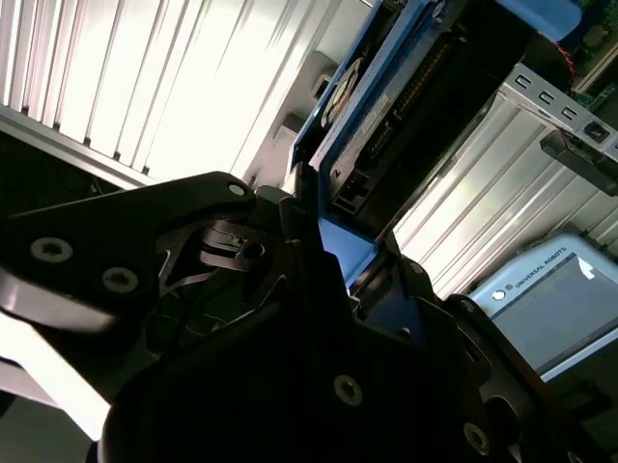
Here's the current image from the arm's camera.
estimated 3D distance, the teach pendant at pixel <550, 310> to the disk at pixel <386, 106>: 558 mm.
camera range to the teach pendant at pixel <550, 310>: 550 mm.
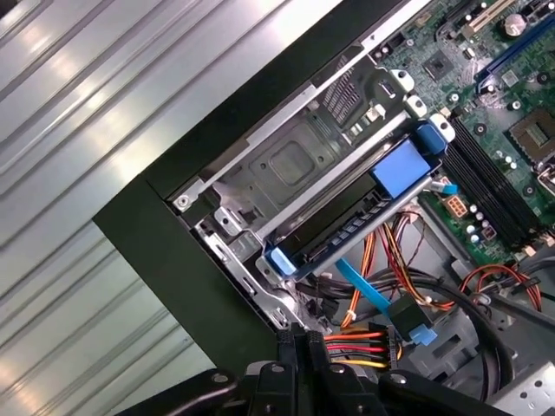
estimated 3D distance, the blue-framed silver disk at pixel <347, 229> to the surface at <83, 286>: 299 mm.
camera range to the blue-framed silver disk at pixel <347, 229>: 194 mm.
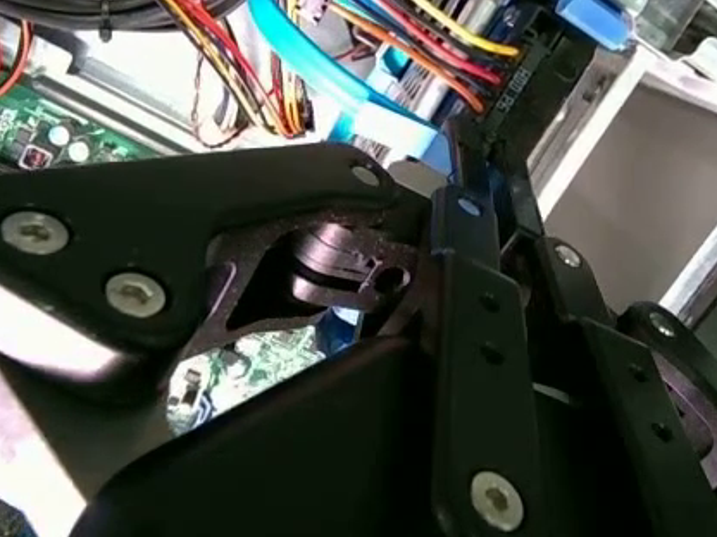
estimated 3D distance, the surface at <93, 45> to the disk at pixel <512, 97>: 210 mm.
camera range to the disk at pixel <512, 97>: 153 mm.
